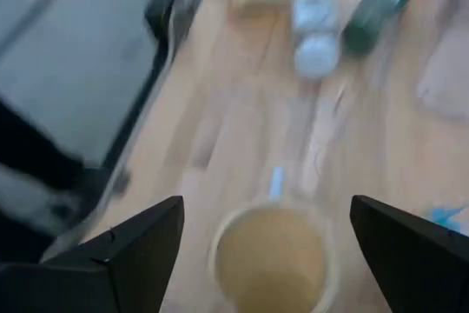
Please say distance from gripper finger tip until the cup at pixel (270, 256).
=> roughly 0.031 meters
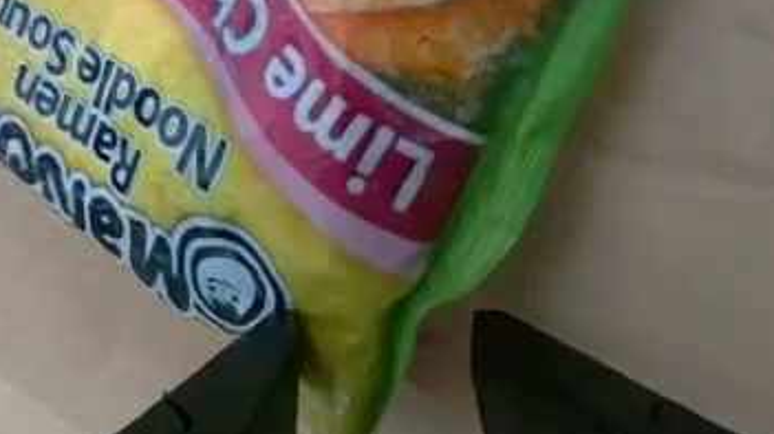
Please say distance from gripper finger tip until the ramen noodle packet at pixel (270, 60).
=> roughly 0.045 meters
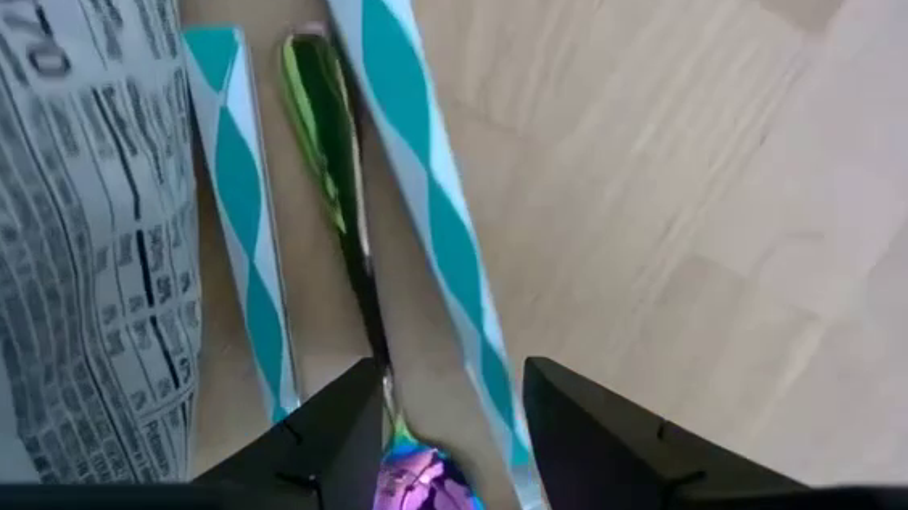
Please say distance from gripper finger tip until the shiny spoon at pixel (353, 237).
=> roughly 0.036 meters
